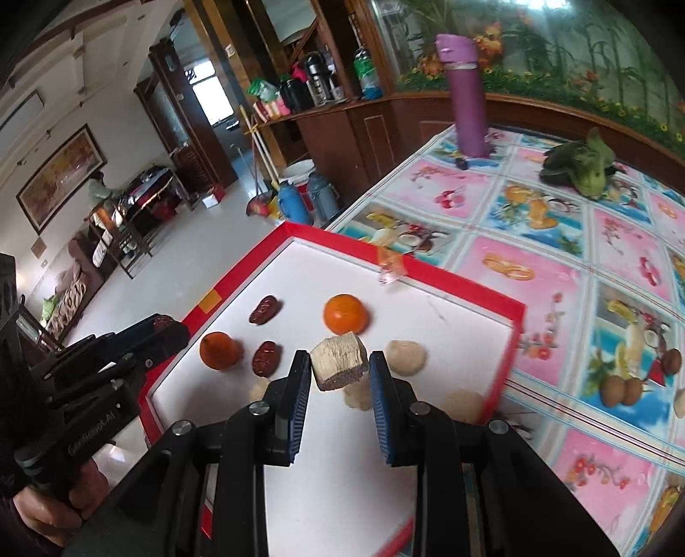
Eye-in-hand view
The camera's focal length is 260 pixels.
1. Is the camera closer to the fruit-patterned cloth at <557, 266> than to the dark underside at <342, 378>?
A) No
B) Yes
A
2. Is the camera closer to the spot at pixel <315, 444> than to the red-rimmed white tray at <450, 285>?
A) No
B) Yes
B
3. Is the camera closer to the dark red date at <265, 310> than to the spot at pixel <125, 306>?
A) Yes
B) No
A
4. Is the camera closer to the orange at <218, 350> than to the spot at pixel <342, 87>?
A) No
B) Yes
B
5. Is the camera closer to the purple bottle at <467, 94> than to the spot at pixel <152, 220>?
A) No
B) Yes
B
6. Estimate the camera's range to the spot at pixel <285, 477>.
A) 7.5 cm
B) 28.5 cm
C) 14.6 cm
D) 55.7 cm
C
